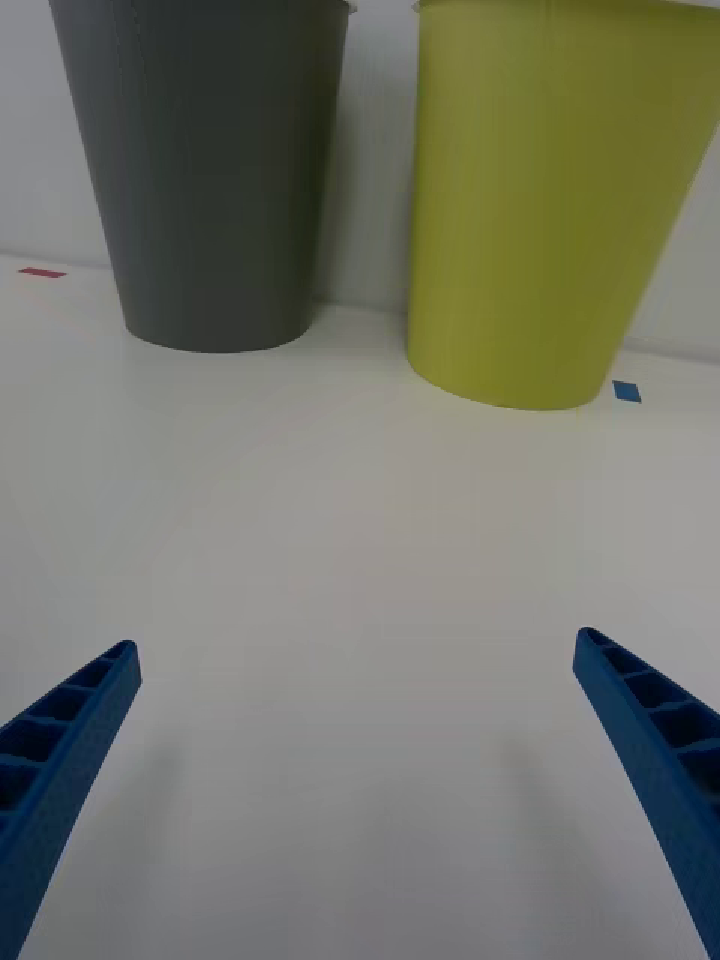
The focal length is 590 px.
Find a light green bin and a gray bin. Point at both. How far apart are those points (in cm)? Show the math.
Light green bin: at (555, 195), depth ≈ 33.3 cm
Gray bin: at (210, 165), depth ≈ 37.5 cm
Offset in the image plane ≈ 21.1 cm
Depth offset = 37.5 - 33.3 = 4.2 cm
Total distance = √(offset in the image plane² + depth offset²) = √(21.1² + 4.2²) = 21.5 cm
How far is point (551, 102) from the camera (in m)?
0.307
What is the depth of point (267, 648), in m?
0.222
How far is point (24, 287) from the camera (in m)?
0.542
